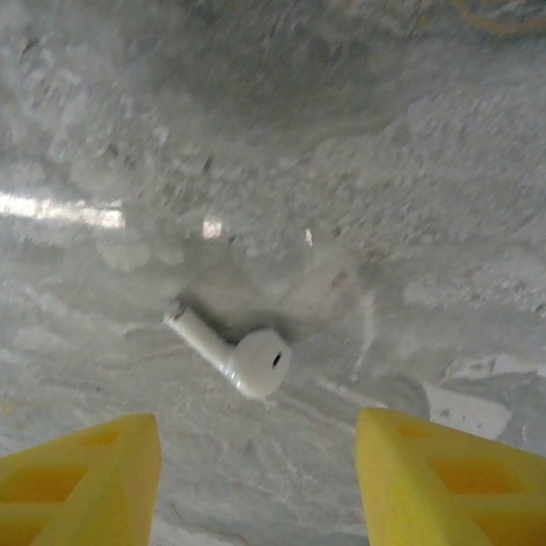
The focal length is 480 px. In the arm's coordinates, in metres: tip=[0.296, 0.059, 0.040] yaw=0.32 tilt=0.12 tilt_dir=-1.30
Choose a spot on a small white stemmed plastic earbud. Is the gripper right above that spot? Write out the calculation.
Small white stemmed plastic earbud: at (241, 356)
Going straight down, the gripper lands at: (256, 346)
Error right in the image ≈ -0.004 m
Error up in the image ≈ -0.004 m
Image right, in the arm's axes = (cos(yaw), sin(yaw)) = (cos(0.32), sin(0.32)) = (0.949, 0.315)
Image up, in the arm's axes = (-sin(yaw), cos(yaw)) = (-0.315, 0.949)
Move = error right · image right + error up · image up = -0.004 · (0.949, 0.315) + (-0.004) · (-0.315, 0.949) = (-0.003, -0.005) m
Target = tip + move = (0.296, 0.059) + (-0.003, -0.005) = (0.293, 0.054) m
Length of the move = √((-0.003)² + (-0.005)²) = 0.006 m
Lined up (within 0.02 m)? 0.006 < 0.02, so yes
